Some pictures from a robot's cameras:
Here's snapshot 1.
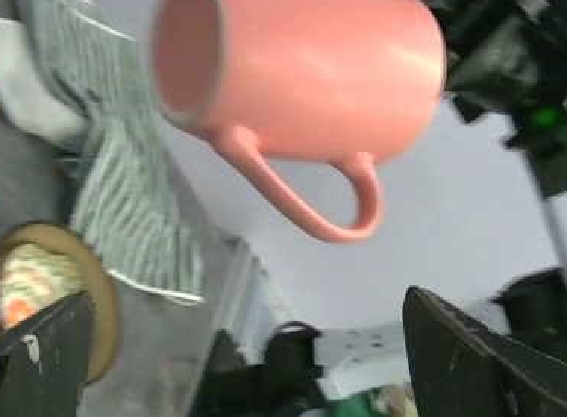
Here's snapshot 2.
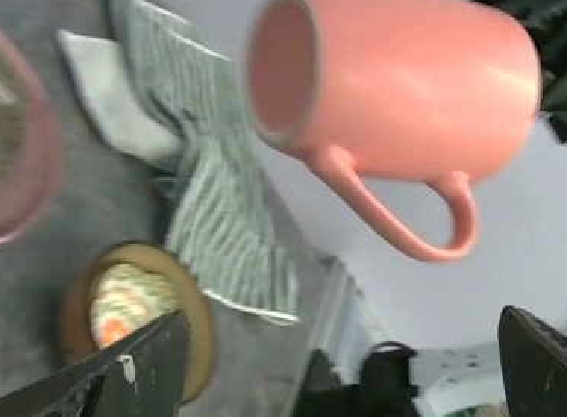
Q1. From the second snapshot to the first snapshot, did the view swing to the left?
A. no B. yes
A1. A

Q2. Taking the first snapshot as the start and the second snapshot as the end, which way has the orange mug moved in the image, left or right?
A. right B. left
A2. A

